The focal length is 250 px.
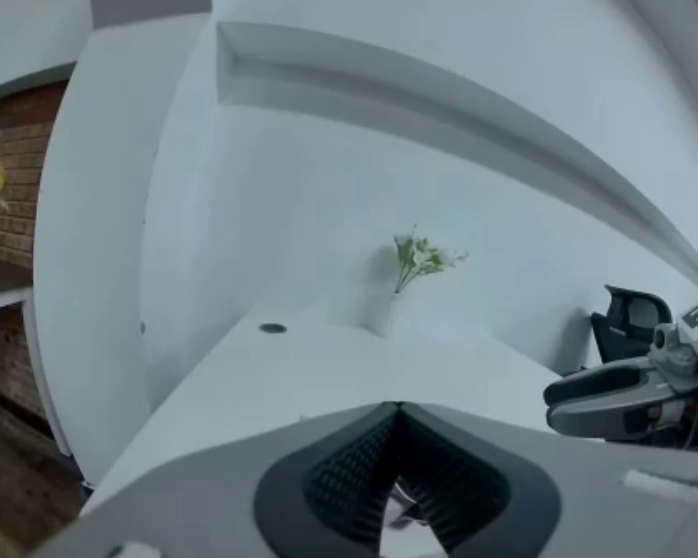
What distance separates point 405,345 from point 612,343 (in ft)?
3.146

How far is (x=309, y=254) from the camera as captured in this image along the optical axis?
2.249 ft

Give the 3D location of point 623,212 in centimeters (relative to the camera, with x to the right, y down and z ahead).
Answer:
(134.6, -34.4, 77.8)

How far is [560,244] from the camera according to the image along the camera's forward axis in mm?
759

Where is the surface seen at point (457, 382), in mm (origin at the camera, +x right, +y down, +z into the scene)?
(213, 212, 454)

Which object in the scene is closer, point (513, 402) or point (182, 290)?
point (513, 402)

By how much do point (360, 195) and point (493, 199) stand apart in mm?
440

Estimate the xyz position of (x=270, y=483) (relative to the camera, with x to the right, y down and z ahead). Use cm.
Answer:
(-2.2, 5.1, 5.4)

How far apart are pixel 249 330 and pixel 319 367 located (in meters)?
0.214

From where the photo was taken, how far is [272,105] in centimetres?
61.7

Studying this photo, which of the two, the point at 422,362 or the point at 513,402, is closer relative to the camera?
the point at 513,402

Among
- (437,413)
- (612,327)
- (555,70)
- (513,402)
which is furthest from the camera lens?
(612,327)

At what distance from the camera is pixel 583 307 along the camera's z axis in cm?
81.9

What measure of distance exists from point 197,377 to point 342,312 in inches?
16.59

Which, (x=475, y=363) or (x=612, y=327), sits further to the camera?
(x=612, y=327)

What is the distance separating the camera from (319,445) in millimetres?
73

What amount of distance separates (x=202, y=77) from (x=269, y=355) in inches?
26.35

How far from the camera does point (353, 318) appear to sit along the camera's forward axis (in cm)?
72.4

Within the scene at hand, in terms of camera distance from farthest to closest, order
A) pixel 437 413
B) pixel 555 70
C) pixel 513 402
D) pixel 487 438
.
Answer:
pixel 555 70 > pixel 513 402 > pixel 437 413 > pixel 487 438

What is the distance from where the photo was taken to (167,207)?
1.712ft

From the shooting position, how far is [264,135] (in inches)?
24.73

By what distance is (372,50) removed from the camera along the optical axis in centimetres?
49.1

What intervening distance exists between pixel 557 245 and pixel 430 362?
0.723m
